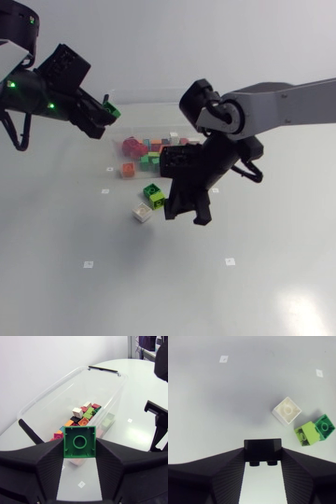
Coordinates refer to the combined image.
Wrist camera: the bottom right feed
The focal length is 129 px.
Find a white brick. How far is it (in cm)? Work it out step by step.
Pixel: (286, 410)
Opposite edges: (278, 419), (295, 403)
Size in the image = √((295 − 278)² + (419 − 403)²) = 23 px
Actual size ≈ 3.6 cm
Distance from the camera = focal length × actual size / size in the image = 129 × 3.6 / 23 = 20.2 cm
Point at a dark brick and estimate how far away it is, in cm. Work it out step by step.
Pixel: (263, 451)
Opposite edges: (262, 439), (263, 461)
Size in the image = √((263 − 262)² + (461 − 439)²) = 22 px
Actual size ≈ 1.8 cm
Distance from the camera = focal length × actual size / size in the image = 129 × 1.8 / 22 = 10.6 cm
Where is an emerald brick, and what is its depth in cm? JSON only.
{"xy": [325, 426], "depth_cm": 19.6}
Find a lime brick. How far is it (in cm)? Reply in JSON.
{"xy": [308, 433], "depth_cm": 17.6}
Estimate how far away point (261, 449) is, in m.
0.10
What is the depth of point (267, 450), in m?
0.10
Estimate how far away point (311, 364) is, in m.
0.25
